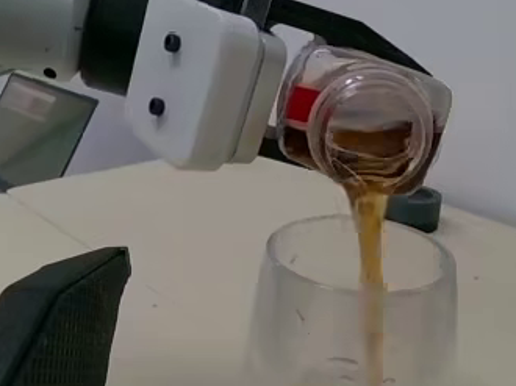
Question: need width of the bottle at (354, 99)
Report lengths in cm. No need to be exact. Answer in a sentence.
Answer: The real-world width of the bottle at (354, 99) is close to 5 cm.

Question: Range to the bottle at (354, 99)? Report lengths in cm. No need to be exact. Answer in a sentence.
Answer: The bottle at (354, 99) sits 17 cm from the camera.

